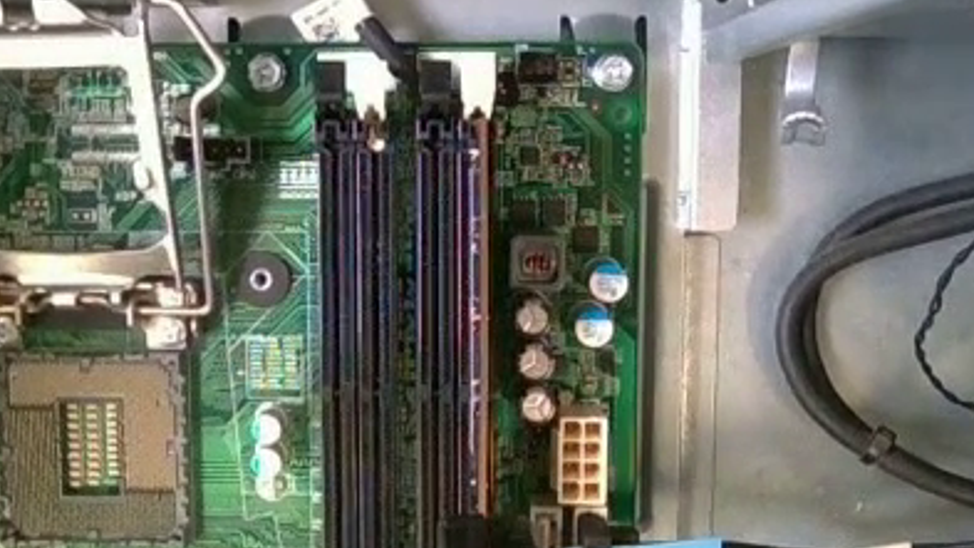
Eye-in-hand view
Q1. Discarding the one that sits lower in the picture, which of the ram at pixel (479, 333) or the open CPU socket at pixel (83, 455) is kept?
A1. The ram

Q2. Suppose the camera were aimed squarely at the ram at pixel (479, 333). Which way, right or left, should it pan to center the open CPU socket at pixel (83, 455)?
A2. Left

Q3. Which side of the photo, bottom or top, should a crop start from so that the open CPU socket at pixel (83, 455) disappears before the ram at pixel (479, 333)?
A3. Bottom

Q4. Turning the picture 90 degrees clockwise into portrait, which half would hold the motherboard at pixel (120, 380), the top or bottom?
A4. Top

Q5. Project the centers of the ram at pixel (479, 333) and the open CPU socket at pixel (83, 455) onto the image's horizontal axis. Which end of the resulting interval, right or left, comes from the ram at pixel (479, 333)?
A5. Right

